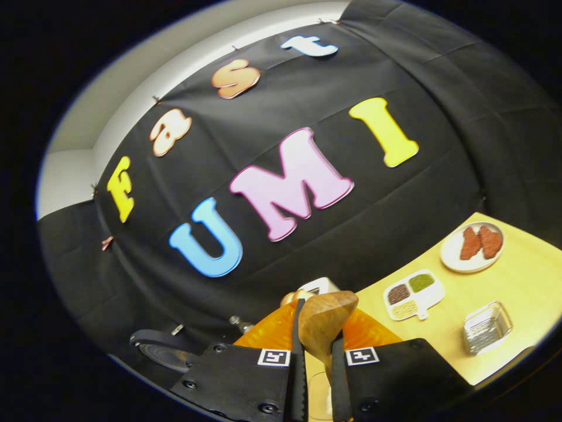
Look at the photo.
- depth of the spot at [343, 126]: 597 millimetres
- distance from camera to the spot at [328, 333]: 78 millimetres
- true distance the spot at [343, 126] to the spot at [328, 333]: 698 millimetres
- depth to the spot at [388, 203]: 594 millimetres
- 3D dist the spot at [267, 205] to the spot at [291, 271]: 293 millimetres
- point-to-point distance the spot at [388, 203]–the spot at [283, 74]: 752 millimetres
